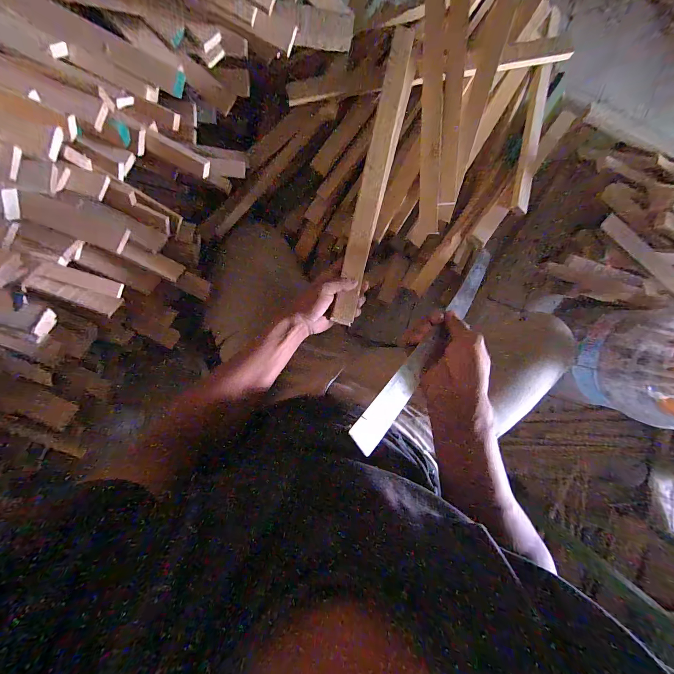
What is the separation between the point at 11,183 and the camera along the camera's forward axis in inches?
12.58

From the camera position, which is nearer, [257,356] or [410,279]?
[257,356]

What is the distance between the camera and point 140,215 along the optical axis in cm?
43.6

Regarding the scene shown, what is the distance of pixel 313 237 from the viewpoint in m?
0.638

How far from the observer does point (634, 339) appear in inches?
22.92

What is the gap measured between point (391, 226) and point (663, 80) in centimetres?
97.9

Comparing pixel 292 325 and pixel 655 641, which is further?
pixel 655 641

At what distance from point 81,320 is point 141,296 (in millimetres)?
82

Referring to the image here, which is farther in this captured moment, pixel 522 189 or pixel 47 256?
pixel 522 189

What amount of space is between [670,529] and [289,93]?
4.903 feet

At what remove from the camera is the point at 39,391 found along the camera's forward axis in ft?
1.344

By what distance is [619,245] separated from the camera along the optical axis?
0.631 metres

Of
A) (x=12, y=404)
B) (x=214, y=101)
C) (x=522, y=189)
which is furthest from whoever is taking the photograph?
(x=522, y=189)

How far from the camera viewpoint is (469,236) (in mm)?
618

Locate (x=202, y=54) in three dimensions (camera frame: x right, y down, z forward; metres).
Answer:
(-0.207, -0.437, 0.462)

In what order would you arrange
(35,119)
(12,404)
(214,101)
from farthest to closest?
(214,101)
(12,404)
(35,119)

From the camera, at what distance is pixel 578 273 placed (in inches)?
27.10

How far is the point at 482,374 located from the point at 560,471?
85.1 centimetres

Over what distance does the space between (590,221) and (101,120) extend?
36.23 inches

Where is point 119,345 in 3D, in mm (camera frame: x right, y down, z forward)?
(-338, 13, 465)

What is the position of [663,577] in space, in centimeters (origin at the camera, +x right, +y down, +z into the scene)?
(80.0, 59.1, 73.3)

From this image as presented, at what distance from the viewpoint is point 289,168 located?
595 millimetres

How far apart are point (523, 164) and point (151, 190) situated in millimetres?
704
